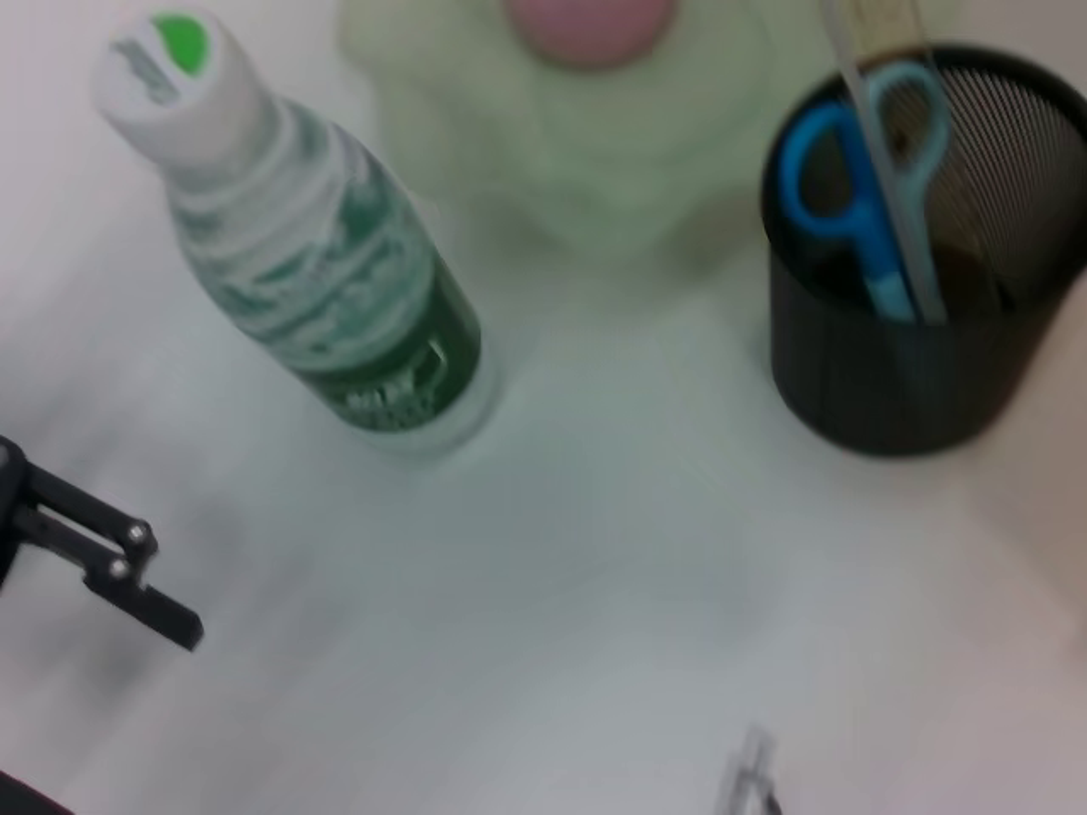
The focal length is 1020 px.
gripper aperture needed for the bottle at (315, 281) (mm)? 57
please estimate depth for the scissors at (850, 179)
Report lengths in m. 0.280
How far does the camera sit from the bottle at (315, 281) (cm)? 26.5
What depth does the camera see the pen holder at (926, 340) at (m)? 0.255
